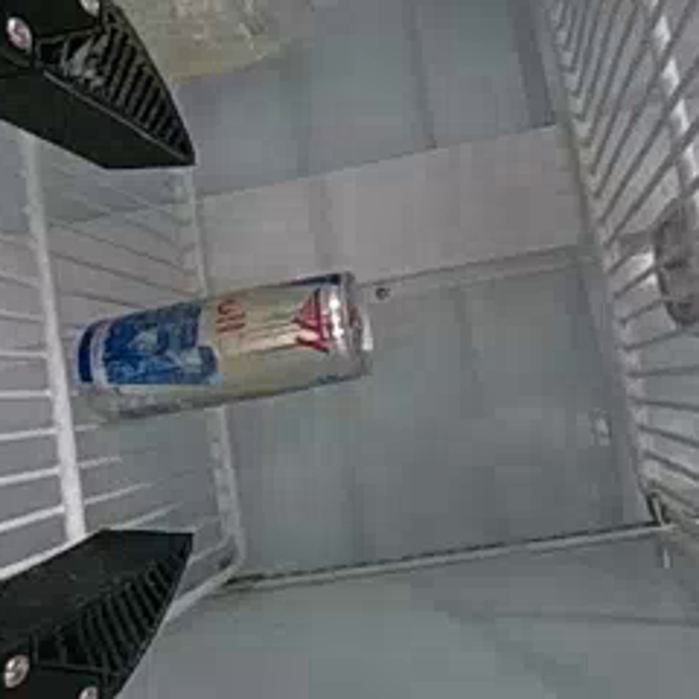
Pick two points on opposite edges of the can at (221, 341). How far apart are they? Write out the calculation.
Actual size ≈ 4.9 cm
Edges: (213, 298), (232, 401)
Size in pixels = √((232 - 213)² + (401 - 298)²) = 105 px
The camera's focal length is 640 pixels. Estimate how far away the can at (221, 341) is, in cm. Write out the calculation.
Distance = focal length · actual size / size in pixels = 640 · 4.9 / 105 = 29.9 cm
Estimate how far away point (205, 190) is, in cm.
47.4
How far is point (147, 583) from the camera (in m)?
0.146
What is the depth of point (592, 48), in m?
0.400
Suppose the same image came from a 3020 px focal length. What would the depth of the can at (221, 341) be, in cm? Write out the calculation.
Distance = focal length · actual size / size in pixels = 3020 · 4.9 / 105 = 140.9 cm
